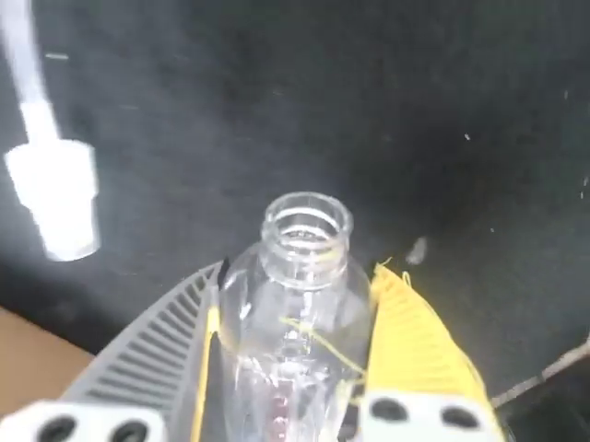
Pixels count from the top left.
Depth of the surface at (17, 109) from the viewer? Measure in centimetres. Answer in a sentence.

In this image, the depth of the surface at (17, 109) is roughly 15.3cm.

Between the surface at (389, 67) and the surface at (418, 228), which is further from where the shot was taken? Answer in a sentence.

Of the surface at (418, 228) and the surface at (389, 67), the camera is farther from the surface at (418, 228).

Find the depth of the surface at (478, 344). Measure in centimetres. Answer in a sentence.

The distance between the camera and the surface at (478, 344) comes out to 21.0cm.

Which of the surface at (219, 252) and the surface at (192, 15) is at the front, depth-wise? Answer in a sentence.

Measured from the camera, the closer of the surface at (219, 252) and the surface at (192, 15) is the surface at (192, 15).

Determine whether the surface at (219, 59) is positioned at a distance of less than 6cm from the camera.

No

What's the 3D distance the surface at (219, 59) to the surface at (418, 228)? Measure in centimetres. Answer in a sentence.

The segment joining the surface at (219, 59) and the surface at (418, 228) has a length of 10.5cm.

